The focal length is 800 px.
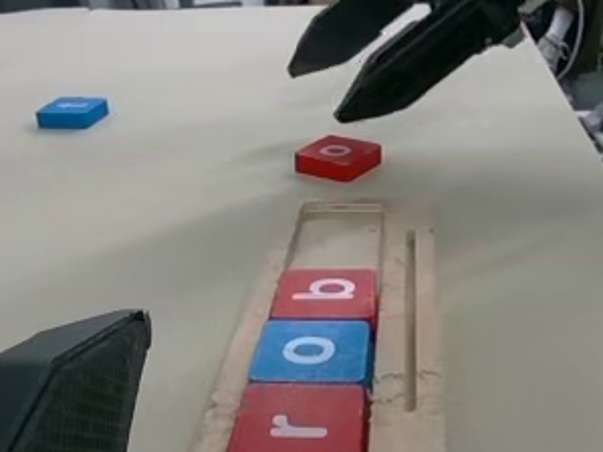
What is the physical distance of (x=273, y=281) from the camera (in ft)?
0.88

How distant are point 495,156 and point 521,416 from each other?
192 mm

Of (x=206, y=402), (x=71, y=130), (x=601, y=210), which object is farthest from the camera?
(x=71, y=130)

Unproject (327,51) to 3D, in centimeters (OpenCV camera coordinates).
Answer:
(1.5, -9.2, 43.0)

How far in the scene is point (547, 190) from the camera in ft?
1.10

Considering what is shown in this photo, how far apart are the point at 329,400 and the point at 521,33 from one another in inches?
9.02

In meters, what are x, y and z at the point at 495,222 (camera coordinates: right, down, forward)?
(0.077, -0.001, 0.312)

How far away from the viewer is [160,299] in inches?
10.85

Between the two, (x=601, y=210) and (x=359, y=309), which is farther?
(x=601, y=210)

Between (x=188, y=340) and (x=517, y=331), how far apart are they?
0.337 ft

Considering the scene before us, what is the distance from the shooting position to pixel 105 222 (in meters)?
0.34

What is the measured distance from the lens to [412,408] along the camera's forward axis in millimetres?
199

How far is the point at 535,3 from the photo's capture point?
0.34m

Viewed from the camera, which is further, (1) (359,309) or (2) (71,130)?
(2) (71,130)

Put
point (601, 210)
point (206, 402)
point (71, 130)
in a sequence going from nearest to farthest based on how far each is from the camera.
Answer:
point (206, 402) → point (601, 210) → point (71, 130)

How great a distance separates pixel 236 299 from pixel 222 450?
0.09 meters

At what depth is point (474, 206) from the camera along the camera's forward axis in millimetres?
327

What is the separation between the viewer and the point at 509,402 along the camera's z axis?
210 mm

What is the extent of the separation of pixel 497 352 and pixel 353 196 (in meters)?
0.13

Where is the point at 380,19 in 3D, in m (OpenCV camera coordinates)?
(0.041, -0.106, 0.416)

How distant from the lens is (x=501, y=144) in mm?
389

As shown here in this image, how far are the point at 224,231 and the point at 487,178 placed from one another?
0.390 feet

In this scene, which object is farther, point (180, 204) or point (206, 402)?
point (180, 204)
